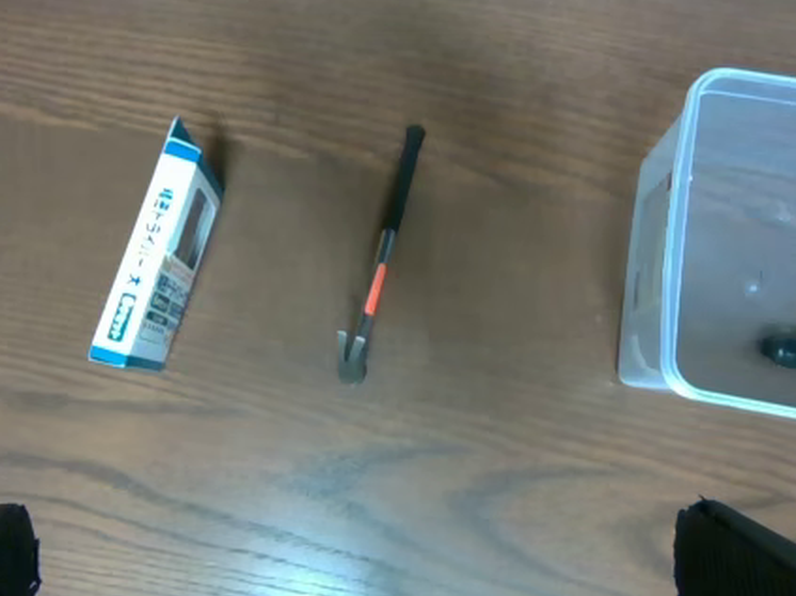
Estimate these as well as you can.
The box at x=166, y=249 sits thirty-five centimetres from the camera.
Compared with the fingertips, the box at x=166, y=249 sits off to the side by twelve centimetres to the left.
